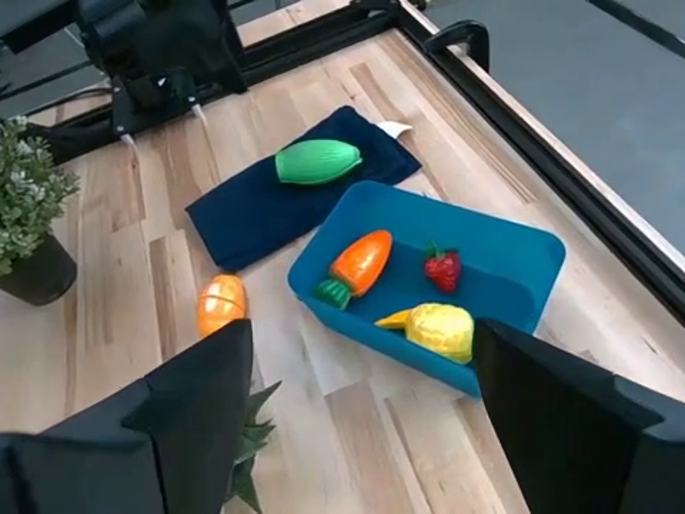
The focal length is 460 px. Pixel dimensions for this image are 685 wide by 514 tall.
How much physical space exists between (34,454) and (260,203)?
18.70 inches

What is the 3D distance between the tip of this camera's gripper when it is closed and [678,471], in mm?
65

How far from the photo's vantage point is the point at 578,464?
70 mm

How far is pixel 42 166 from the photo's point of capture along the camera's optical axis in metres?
0.411

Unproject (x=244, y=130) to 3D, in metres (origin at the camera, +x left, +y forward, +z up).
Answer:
(0.129, 0.604, 0.166)

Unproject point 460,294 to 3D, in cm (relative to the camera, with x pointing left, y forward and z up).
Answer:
(-10.1, 40.6, -3.3)

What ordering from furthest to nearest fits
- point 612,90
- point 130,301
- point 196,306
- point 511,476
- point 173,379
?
point 612,90 > point 130,301 > point 196,306 > point 511,476 > point 173,379

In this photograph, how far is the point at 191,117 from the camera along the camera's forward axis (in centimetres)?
64.5

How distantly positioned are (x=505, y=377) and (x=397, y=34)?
2.198ft

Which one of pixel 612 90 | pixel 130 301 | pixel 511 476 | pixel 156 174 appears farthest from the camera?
pixel 612 90

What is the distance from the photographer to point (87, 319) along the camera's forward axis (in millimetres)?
471

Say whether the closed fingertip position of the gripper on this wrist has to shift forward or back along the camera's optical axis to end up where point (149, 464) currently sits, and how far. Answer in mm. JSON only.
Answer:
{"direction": "back", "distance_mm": 53}

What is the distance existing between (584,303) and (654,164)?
1417 mm

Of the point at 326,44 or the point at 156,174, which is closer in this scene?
the point at 156,174

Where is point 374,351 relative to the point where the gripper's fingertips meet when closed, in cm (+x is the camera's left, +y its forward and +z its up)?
(-2.0, 28.4, -6.1)

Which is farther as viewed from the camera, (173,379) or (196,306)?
(196,306)

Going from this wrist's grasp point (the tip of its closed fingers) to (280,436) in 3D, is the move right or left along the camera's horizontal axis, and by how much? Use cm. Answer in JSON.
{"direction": "left", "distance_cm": 5.6}

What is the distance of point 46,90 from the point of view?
2532 millimetres

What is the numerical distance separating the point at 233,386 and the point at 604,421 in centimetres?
6.1

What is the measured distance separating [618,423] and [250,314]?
398 millimetres

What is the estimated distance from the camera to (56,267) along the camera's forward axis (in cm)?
47.8

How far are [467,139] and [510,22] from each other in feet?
6.290

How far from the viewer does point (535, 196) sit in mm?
456

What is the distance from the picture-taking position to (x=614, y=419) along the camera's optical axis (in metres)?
0.063

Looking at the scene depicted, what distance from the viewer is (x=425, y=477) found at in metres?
0.331

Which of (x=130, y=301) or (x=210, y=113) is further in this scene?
(x=210, y=113)

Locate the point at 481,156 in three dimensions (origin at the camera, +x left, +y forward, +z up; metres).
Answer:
(-0.147, 0.499, 0.107)
